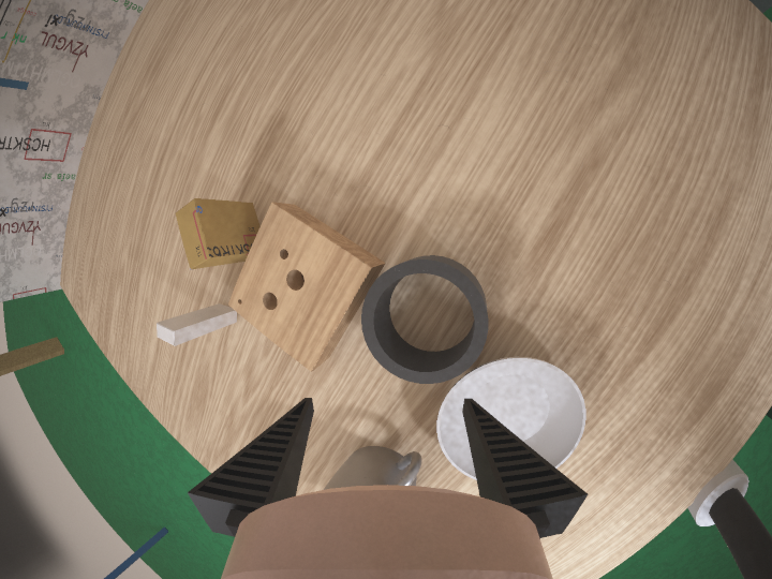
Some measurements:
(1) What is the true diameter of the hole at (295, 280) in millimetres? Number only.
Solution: 18
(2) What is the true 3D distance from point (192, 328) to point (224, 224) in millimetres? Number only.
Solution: 104
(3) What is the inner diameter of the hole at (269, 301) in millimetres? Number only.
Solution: 16
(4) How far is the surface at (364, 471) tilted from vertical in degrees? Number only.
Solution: 3
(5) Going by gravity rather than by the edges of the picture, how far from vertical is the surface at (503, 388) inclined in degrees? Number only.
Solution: 90
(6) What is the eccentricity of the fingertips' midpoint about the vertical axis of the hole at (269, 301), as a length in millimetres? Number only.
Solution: 143
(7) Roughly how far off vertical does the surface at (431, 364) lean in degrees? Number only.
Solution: 0
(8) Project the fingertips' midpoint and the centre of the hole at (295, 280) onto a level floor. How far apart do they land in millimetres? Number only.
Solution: 119
